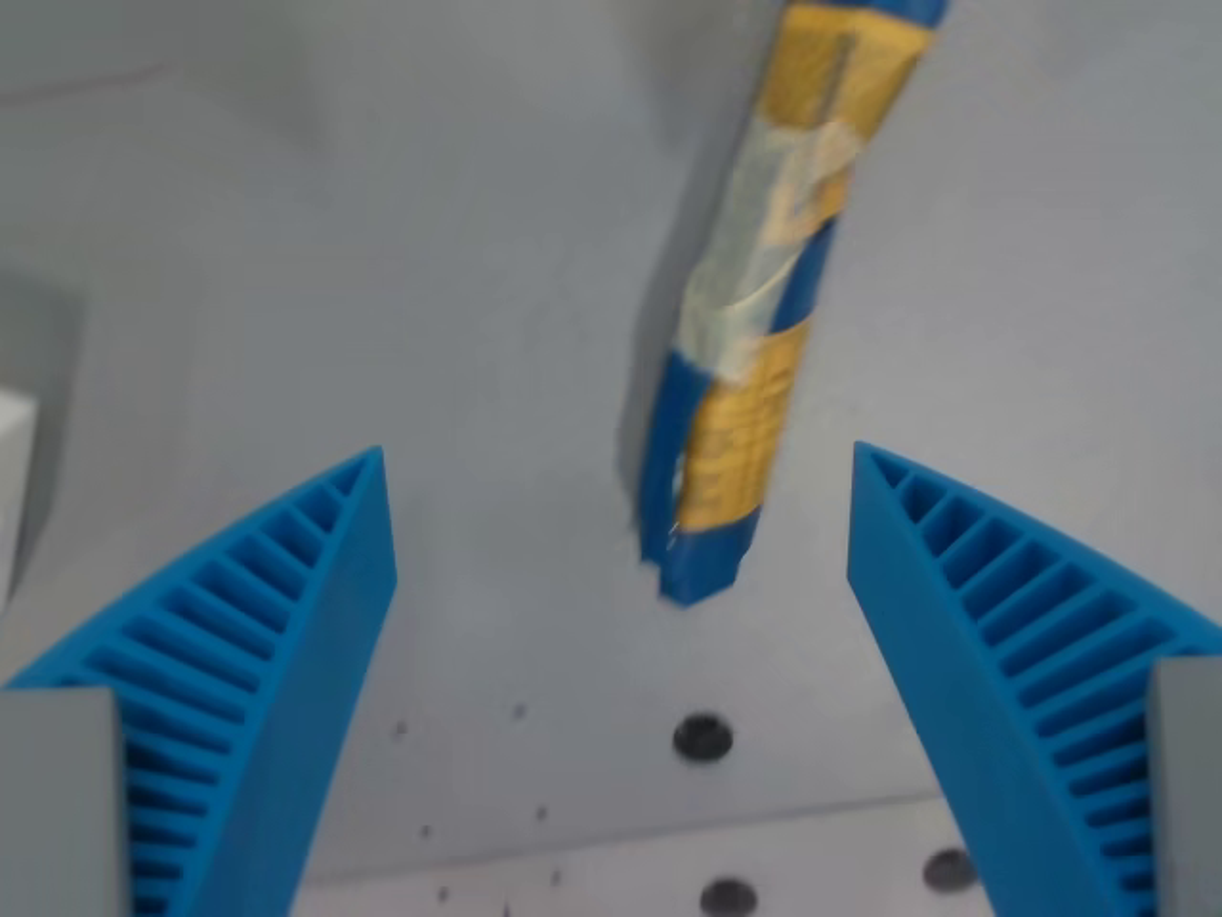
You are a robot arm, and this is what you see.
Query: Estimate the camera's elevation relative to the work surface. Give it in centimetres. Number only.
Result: 28.9
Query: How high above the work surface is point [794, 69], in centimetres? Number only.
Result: 2.7
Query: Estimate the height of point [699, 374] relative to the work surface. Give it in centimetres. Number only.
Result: 3.4
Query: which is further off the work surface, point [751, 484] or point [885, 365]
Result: point [751, 484]
